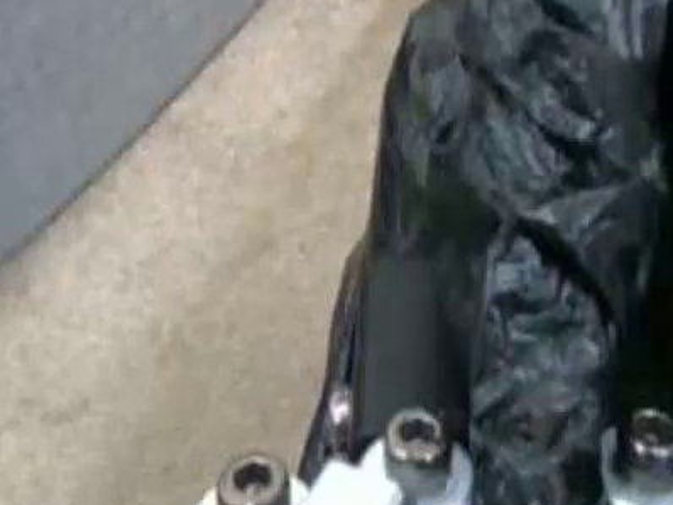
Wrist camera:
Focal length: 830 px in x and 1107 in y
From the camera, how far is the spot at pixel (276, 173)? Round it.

61 cm

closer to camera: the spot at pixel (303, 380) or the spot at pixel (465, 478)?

The spot at pixel (465, 478)

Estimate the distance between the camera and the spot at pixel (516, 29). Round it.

12 cm

